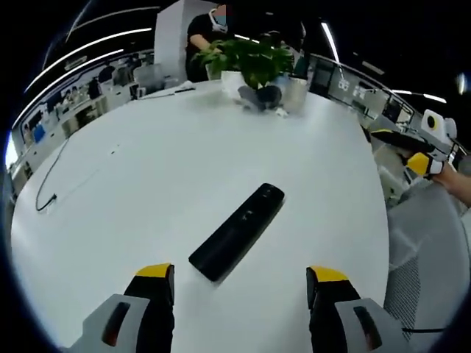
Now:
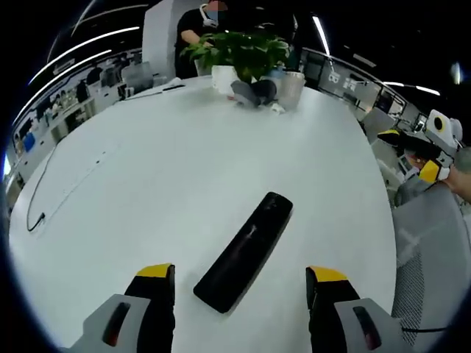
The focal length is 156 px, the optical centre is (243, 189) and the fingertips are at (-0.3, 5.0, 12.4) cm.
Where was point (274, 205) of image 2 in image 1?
[268, 194]
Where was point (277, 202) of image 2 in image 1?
[271, 192]
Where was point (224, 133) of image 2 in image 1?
[229, 133]
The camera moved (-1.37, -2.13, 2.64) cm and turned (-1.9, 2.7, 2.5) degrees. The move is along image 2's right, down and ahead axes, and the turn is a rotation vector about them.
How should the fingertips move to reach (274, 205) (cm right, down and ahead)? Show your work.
Match in image 1: (268, 194)
Lens distortion: small
With the camera's turn undone = (268, 194) rotated by (1.9, -2.7, -2.5) degrees = (261, 188)
Shift in y = 188 - 205 = -17 px
Pixels from centre = 188 - 189 = -1 px
Depth = (focal length * move down - pixels from centre * move ahead) / shift = (156 * (-2.13) - (-1) * 2.64) / (-17) = (-332.28 - (-2.64)) / (-17) = -329.64 / (-17) = 19.4 cm
Right of the camera = (x - centre x) * depth / focal length = (274 - 243) * 19.4 / 156 = 3.9 cm
Down from the camera = (y - centre y) * depth / focal length = (205 - 189) * 19.4 / 156 = 2.0 cm
From the fingertips = (right, down, depth) - fingertips = (3.9, 2.0, 19.4) - (-0.3, 5.0, 12.4) = (4.2, -3.0, 7.0) cm
Between the fingers? no
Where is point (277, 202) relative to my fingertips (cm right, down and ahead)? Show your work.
Match in image 1: (271, 192)
Lens distortion: small
With the camera's turn undone = (271, 192) rotated by (1.9, -2.7, -2.5) degrees = (263, 186)
Shift in y = 186 - 202 = -16 px
Pixels from centre = 186 - 189 = -3 px
Depth = (focal length * move down - pixels from centre * move ahead) / shift = (156 * (-2.13) - (-3) * 2.64) / (-16) = (-332.28 - (-7.92)) / (-16) = -324.36 / (-16) = 20.3 cm
Right of the camera = (x - centre x) * depth / focal length = (277 - 243) * 20.3 / 156 = 4.4 cm
Down from the camera = (y - centre y) * depth / focal length = (202 - 189) * 20.3 / 156 = 1.7 cm
From the fingertips = (right, down, depth) - fingertips = (4.4, 1.7, 20.3) - (-0.3, 5.0, 12.4) = (4.7, -3.3, 7.9) cm
Between the fingers? no
